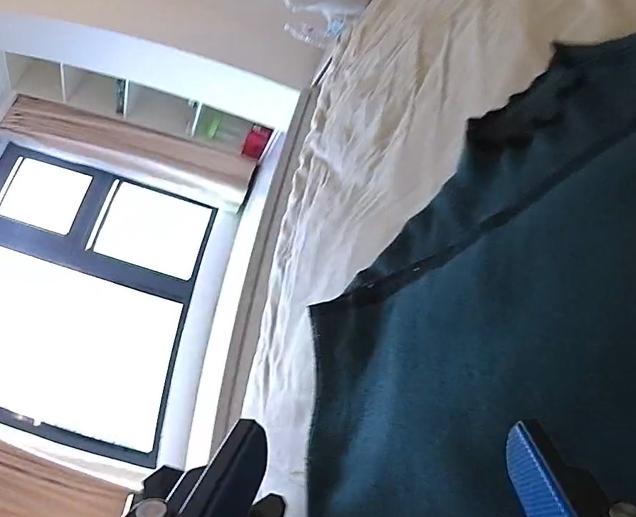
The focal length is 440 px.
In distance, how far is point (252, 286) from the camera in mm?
1536

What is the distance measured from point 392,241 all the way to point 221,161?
2.20 metres

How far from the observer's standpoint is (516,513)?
0.15 meters

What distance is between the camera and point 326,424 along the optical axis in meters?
0.33

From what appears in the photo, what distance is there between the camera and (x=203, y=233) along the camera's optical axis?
2510 mm

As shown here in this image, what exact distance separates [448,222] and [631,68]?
6.26 inches

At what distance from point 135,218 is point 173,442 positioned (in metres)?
1.25

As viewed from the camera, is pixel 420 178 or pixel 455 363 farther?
pixel 420 178

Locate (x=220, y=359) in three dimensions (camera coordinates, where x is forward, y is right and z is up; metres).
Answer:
(1.545, -0.363, -0.359)

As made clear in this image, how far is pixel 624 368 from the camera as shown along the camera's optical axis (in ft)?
0.42

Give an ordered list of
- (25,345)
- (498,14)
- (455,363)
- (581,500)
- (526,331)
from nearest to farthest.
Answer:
1. (581,500)
2. (526,331)
3. (455,363)
4. (498,14)
5. (25,345)

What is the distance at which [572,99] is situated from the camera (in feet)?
0.69

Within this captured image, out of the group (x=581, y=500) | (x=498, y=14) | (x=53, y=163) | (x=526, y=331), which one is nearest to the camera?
(x=581, y=500)

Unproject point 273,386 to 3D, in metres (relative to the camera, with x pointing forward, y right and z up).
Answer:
(0.580, -0.064, -0.173)

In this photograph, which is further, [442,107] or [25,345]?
[25,345]

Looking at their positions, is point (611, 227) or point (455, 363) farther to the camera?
point (455, 363)

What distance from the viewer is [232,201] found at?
245.4 centimetres

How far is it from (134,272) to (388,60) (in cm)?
202.9

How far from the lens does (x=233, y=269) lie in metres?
2.00

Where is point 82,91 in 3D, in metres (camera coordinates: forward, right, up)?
(2.177, -1.406, 1.004)

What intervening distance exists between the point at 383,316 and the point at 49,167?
8.676ft

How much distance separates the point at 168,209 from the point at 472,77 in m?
2.35

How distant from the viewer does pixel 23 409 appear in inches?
71.19
